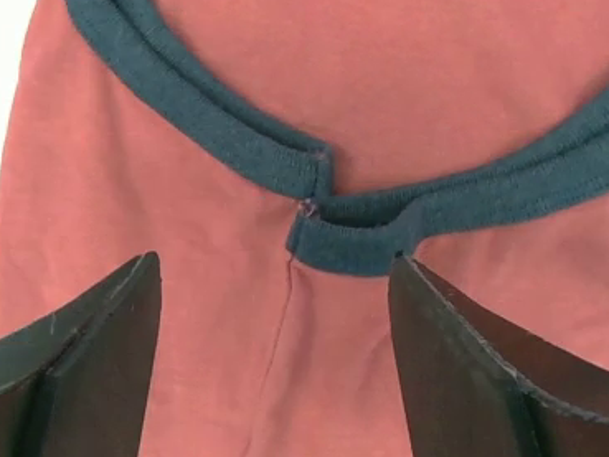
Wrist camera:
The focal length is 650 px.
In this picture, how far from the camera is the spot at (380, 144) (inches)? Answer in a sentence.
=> Measured from the camera, the spot at (380, 144) is 8.9 inches away.
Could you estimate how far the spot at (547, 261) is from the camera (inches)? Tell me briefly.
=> The spot at (547, 261) is at a depth of 8.9 inches.
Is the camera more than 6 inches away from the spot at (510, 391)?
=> Nope
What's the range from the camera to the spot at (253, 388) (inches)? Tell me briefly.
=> The spot at (253, 388) sits 9.9 inches from the camera.
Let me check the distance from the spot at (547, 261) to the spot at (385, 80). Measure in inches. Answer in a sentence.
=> The vector from the spot at (547, 261) to the spot at (385, 80) has a length of 3.3 inches.
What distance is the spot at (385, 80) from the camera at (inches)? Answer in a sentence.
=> Measured from the camera, the spot at (385, 80) is 8.7 inches away.
